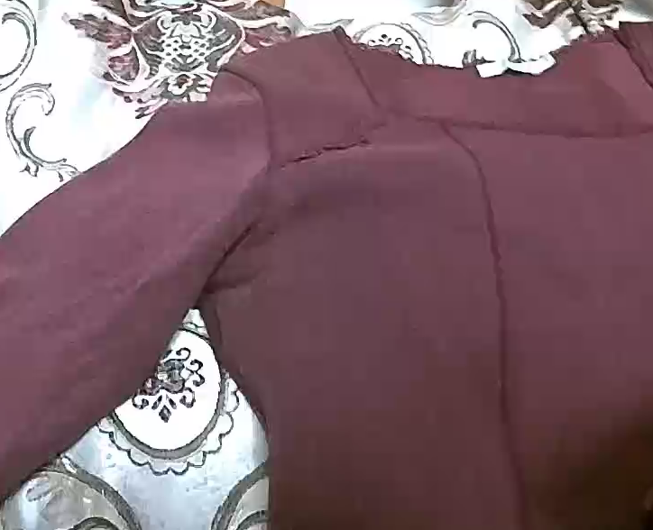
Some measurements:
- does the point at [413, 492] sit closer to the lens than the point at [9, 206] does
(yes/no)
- yes
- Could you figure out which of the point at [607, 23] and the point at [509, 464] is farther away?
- For the point at [607, 23] versus the point at [509, 464], the deeper object is the point at [607, 23].
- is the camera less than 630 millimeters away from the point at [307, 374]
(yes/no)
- yes
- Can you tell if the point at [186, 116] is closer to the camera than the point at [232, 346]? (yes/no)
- no
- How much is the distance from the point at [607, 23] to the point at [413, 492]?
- The straight-line distance between the point at [607, 23] and the point at [413, 492] is 385 millimeters.
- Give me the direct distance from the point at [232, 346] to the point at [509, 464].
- Going straight from the point at [232, 346] to the point at [509, 464] covers 125 millimeters.
